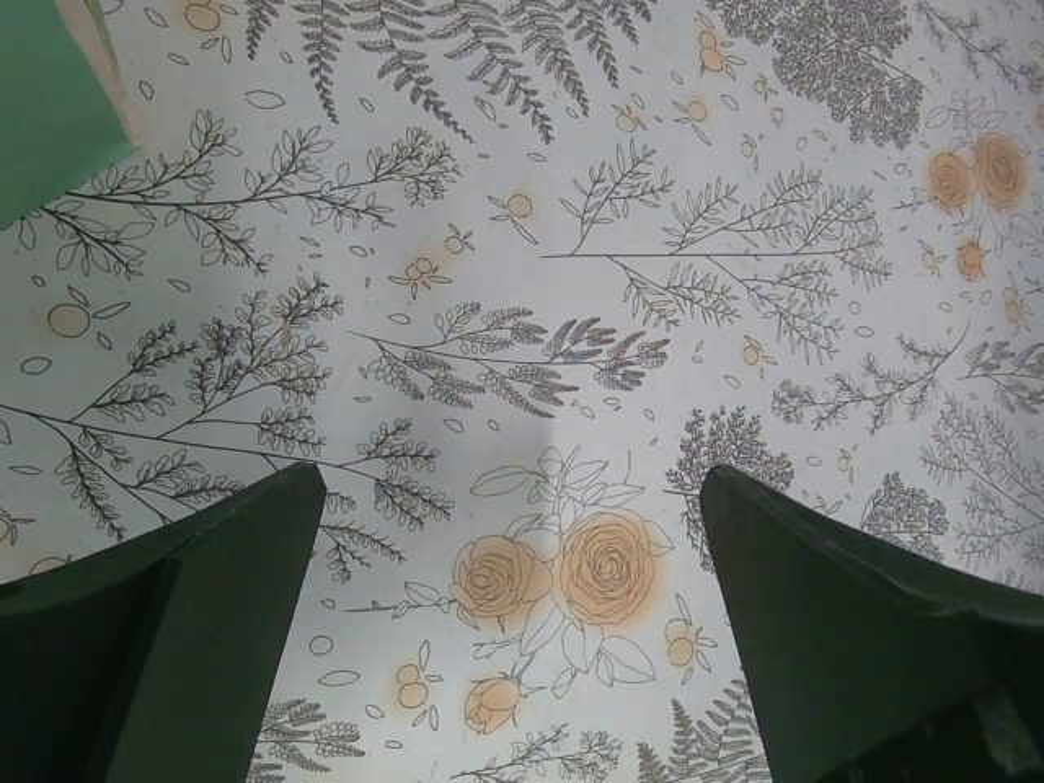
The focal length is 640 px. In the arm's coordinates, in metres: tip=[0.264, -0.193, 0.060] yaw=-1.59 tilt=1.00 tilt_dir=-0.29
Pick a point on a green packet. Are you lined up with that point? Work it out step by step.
Green packet: pixel (67, 126)
Spot straight below the gripper: (445, 471)
Error right in the picture ≈ -0.097 m
Error up in the picture ≈ 0.080 m
Picture right, in the arm's axes = (cos(yaw), sin(yaw)) = (cos(-1.59), sin(-1.59)) = (-0.019, -1.000)
Picture up, in the arm's axes = (-sin(yaw), cos(yaw)) = (1.000, -0.019)
Move = error right × picture right + error up × picture up = -0.097 × (-0.019, -1.000) + 0.080 × (1.000, -0.019) = (0.082, 0.095) m
Target = tip + move = (0.264, -0.193) + (0.082, 0.095) = (0.346, -0.098) m
Length of the move = √(0.082² + 0.095²) = 0.125 m
Lined up (within 0.02 m)? 0.125 ≥ 0.02, so no
